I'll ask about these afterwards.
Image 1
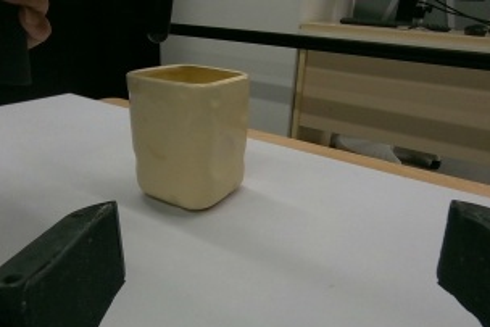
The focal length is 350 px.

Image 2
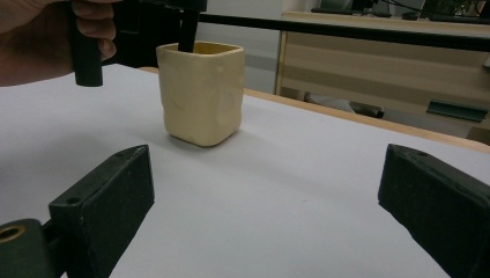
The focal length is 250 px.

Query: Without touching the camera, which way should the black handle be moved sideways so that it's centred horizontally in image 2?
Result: right
